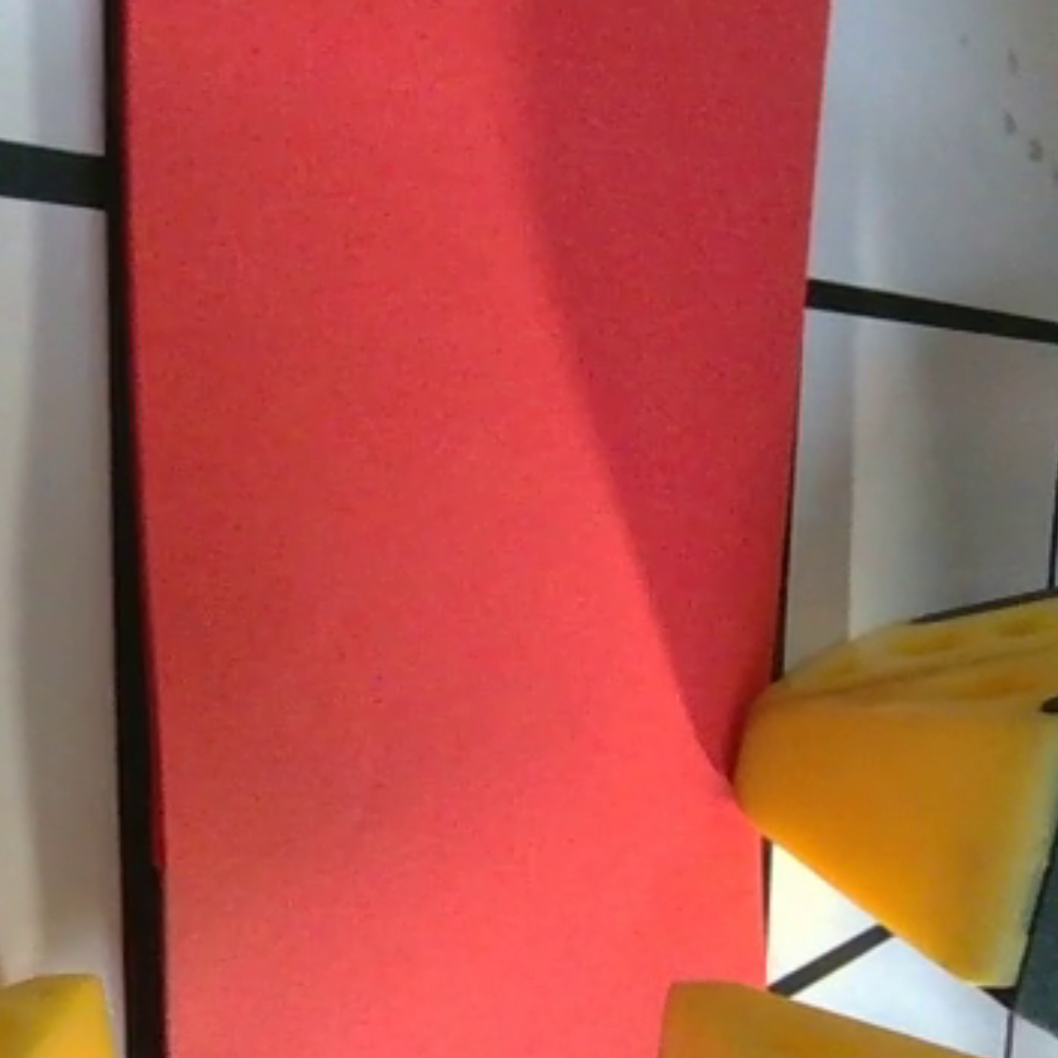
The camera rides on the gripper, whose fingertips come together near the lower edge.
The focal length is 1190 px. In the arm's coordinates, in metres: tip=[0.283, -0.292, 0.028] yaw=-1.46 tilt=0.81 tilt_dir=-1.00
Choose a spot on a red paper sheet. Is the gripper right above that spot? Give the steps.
Red paper sheet: at (473, 133)
Where the gripper would land: (247, 967)
Error right in the image ≈ 0.027 m
Error up in the image ≈ 0.076 m
Image right, in the arm's axes = (cos(yaw), sin(yaw)) = (cos(-1.46), sin(-1.46)) = (0.111, -0.994)
Image up, in the arm's axes = (-sin(yaw), cos(yaw)) = (0.994, 0.111)
Move = error right × image right + error up × image up = 0.027 × (0.111, -0.994) + 0.076 × (0.994, 0.111) = (0.079, -0.018) m
Goal = tip + move = (0.283, -0.292) + (0.079, -0.018) = (0.362, -0.310) m
Distance to move = √(0.079² + (-0.018)²) = 0.081 m
Lined up (within 0.02 m)? 0.081 ≥ 0.02, so no
